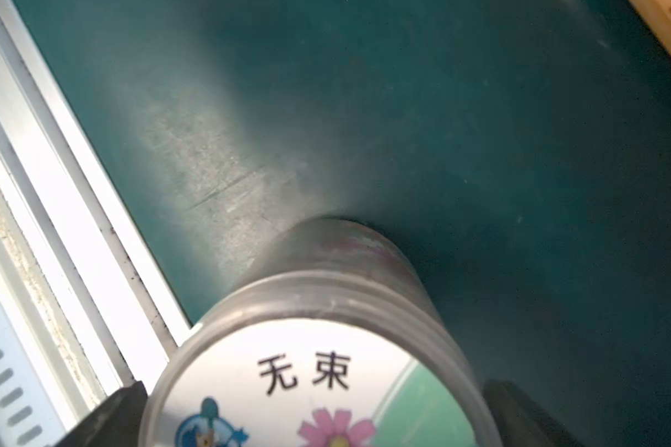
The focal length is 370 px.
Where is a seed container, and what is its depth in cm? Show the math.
Location: (347, 289)
Opposite edges: (156, 384), (476, 384)
Apparent size = 476 - 156 = 320 px
True size ~ 7.1 cm
Depth = focal length * true size / apparent size = 370 * 7.1 / 320 = 8.2 cm
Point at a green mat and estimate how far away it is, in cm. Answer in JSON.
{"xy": [212, 162], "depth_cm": 18.0}
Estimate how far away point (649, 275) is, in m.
0.150
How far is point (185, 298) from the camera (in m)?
0.185
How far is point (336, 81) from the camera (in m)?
0.169
